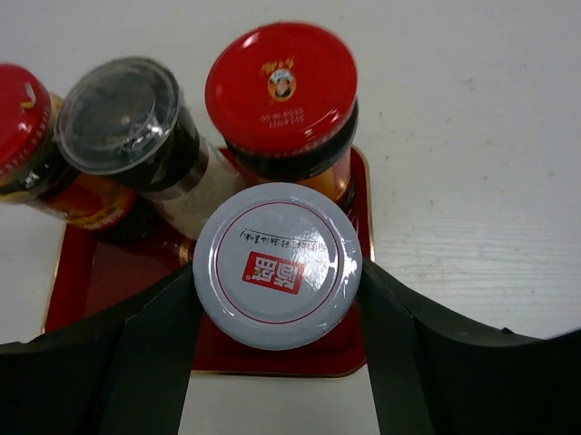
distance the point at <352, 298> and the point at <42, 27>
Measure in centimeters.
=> 46.6 centimeters
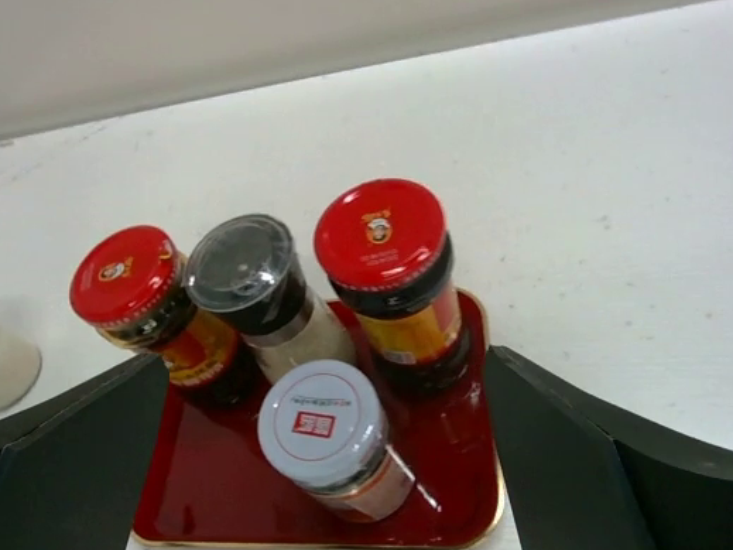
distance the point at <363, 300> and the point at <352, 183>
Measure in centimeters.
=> 24.5 centimeters
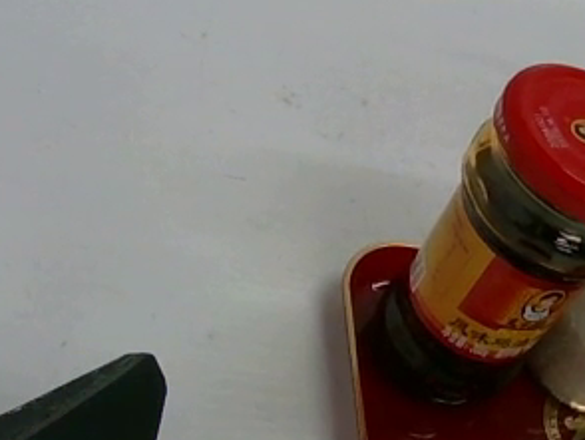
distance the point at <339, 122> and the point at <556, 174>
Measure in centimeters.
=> 21.0 centimeters
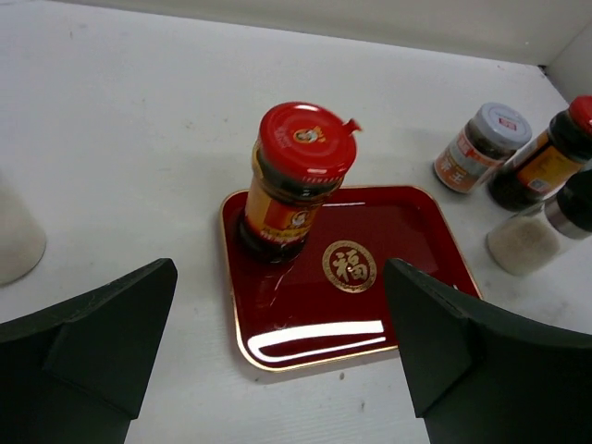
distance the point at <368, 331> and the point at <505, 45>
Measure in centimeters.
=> 65.6 centimeters
